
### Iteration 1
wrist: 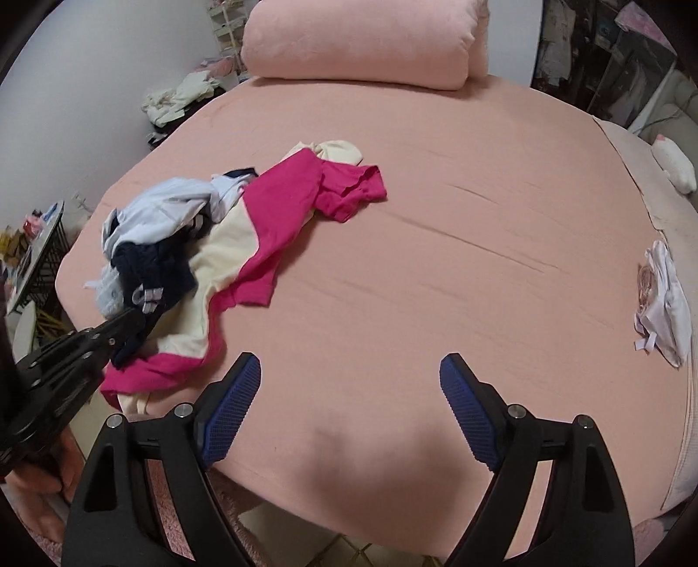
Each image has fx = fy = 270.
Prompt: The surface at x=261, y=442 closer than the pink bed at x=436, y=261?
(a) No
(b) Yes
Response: (b)

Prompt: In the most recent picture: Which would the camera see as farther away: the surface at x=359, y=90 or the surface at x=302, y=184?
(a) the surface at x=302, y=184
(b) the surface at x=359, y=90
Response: (b)


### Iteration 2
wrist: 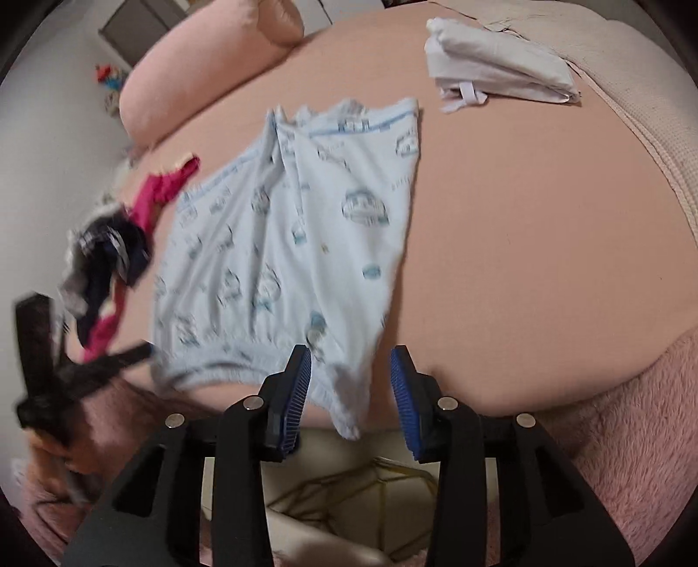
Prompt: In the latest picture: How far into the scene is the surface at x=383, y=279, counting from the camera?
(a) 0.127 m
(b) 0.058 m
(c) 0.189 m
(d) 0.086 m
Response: (c)

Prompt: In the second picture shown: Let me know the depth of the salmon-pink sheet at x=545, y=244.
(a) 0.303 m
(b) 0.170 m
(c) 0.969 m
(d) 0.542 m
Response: (b)

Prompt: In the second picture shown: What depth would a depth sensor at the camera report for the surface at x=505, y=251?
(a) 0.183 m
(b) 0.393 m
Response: (a)

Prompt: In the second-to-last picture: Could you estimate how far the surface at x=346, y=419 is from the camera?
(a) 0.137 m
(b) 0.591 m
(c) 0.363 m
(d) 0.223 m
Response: (d)

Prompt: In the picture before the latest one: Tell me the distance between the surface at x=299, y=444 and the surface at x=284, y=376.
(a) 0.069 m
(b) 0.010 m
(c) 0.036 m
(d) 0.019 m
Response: (a)

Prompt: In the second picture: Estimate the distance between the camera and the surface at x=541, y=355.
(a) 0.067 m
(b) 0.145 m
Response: (b)

